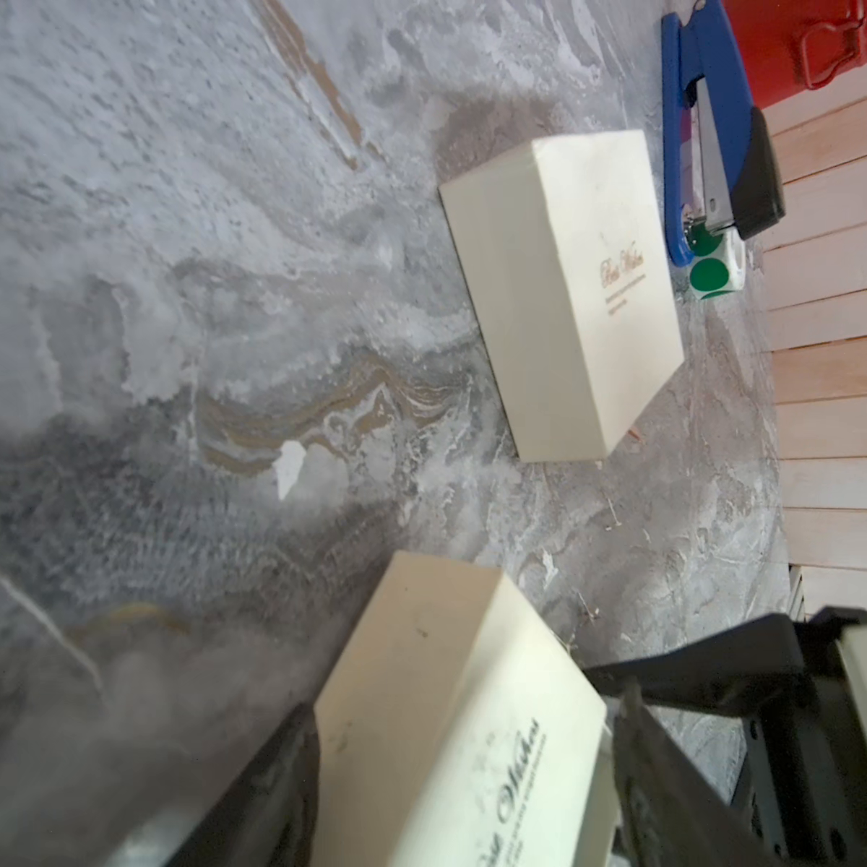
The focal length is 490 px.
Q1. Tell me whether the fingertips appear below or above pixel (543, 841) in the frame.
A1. above

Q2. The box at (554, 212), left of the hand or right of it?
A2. right

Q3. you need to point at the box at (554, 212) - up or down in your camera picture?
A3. up

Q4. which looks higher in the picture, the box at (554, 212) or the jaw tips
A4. the box at (554, 212)

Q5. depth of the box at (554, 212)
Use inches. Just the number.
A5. 5.5

